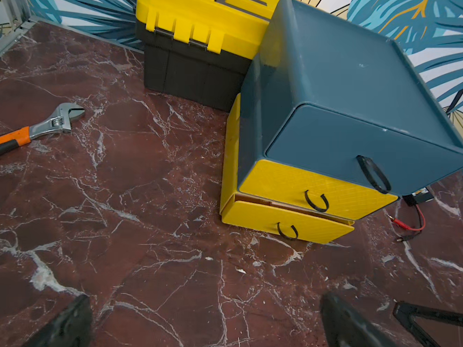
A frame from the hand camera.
Operator: How much left-right adjustment before the fingers are lined up with the bottom yellow drawer near 284,218?
Robot: Right by 11.2 cm
Operator: How far forward of the tool tip is the bottom yellow drawer near 284,218, along the tool axis?
Robot: 20.6 cm
